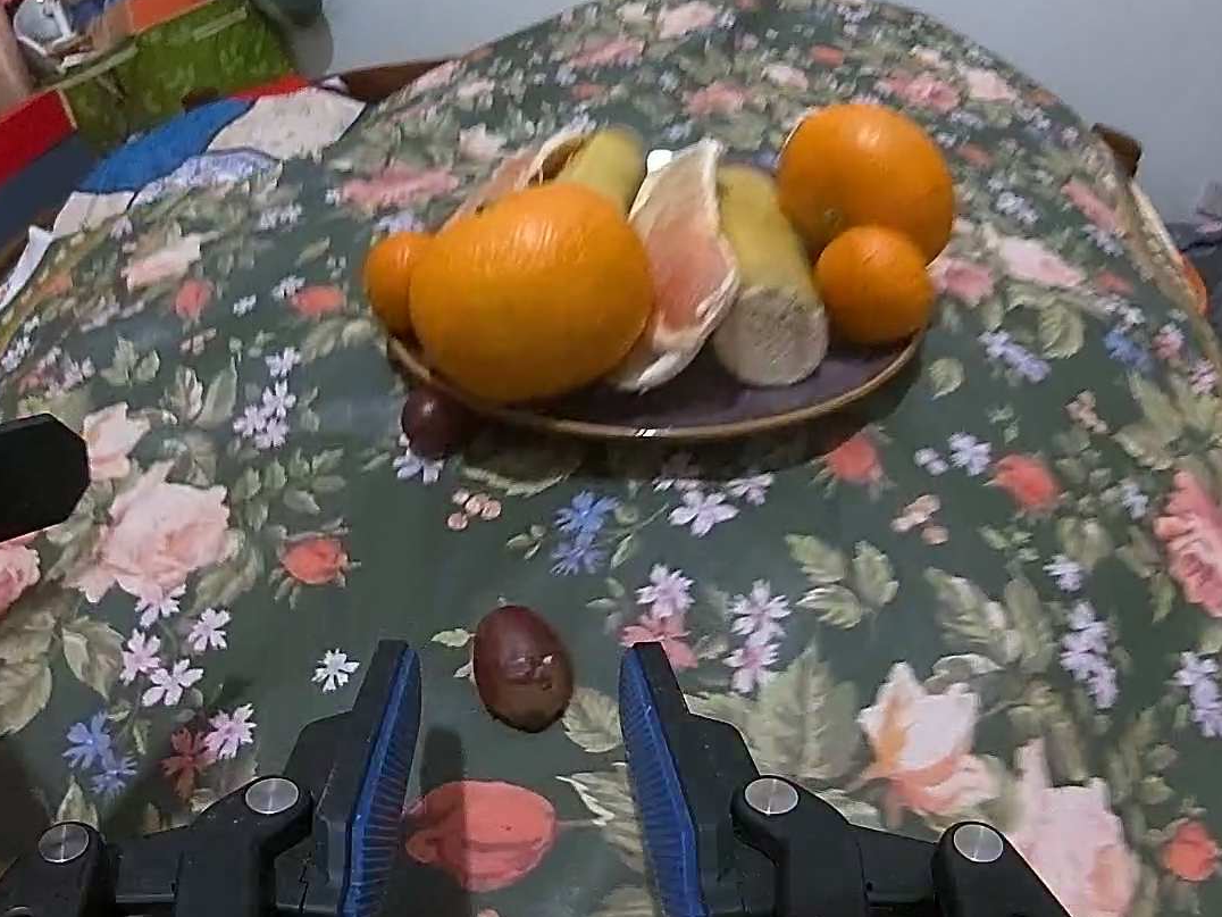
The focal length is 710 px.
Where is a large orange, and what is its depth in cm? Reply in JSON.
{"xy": [535, 293], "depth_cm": 16.1}
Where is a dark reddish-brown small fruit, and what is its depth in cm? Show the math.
Location: (524, 663)
Endpoints: (504, 607), (539, 732)
Apparent span = sqrt((539 - 504)^2 + (732 - 607)^2) = 130 px
Real span ≈ 2.9 cm
Distance = focal length * real span / apparent span = 710 * 2.9 / 130 = 15.8 cm
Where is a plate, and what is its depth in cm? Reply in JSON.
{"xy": [762, 413], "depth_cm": 17.8}
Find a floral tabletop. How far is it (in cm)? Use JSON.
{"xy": [932, 560], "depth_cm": 15.5}
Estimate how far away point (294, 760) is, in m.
0.09
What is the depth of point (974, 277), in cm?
23.2
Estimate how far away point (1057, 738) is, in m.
0.12
